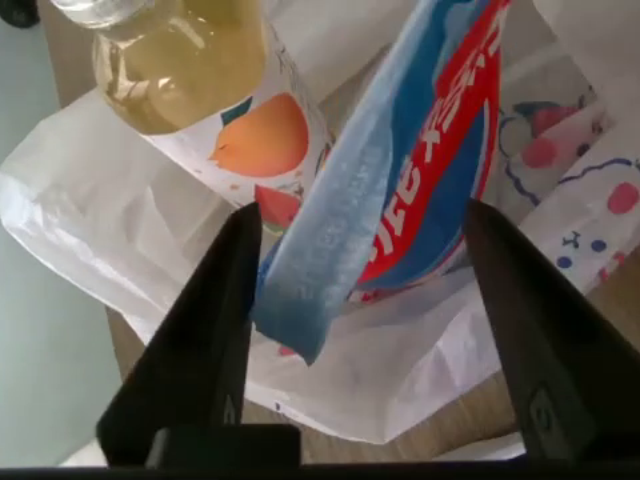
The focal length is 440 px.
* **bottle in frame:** Yep.
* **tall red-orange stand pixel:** Not in this picture.
